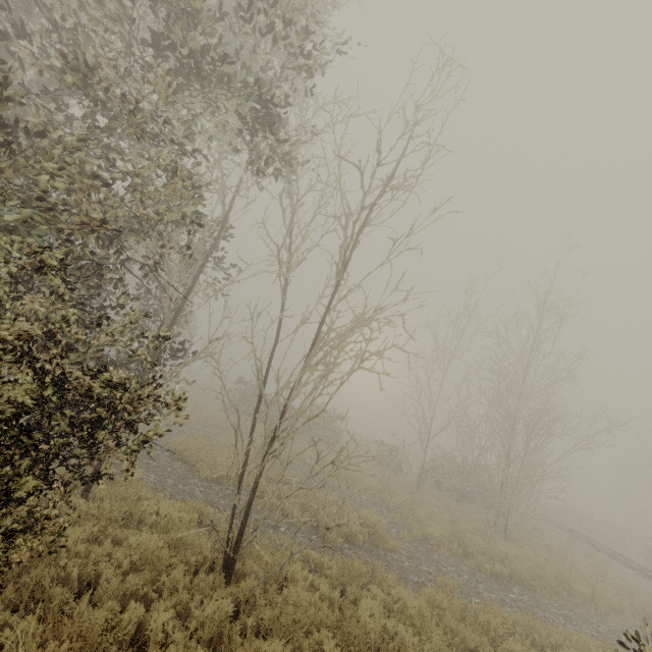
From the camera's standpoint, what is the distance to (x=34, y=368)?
3307mm

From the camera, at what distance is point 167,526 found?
7.43 metres

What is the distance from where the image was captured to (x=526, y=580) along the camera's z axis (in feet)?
39.4

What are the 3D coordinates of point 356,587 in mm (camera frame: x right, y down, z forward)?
(683, 5943, 7414)

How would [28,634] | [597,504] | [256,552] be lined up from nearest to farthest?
[28,634], [256,552], [597,504]

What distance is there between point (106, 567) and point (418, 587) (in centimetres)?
789

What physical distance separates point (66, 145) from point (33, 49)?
6.67 feet

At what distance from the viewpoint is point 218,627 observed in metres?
5.00

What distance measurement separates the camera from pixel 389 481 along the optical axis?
71.8ft

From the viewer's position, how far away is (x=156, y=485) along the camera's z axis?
390 inches

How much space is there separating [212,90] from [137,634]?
27.9 feet

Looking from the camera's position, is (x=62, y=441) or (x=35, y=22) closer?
(x=62, y=441)

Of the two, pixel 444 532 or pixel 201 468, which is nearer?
pixel 201 468

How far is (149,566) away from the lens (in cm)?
552

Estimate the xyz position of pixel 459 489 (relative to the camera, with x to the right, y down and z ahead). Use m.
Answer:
(8.55, 10.43, 20.80)

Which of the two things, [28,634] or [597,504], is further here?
[597,504]

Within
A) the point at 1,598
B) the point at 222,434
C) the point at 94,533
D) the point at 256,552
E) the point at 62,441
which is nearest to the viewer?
the point at 62,441

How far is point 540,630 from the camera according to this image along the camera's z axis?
7.88 meters

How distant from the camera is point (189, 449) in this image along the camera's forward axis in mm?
12914

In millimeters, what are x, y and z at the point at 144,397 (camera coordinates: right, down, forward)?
(-2486, 982, 4457)

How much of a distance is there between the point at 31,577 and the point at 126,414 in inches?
111

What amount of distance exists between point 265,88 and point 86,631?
8077mm
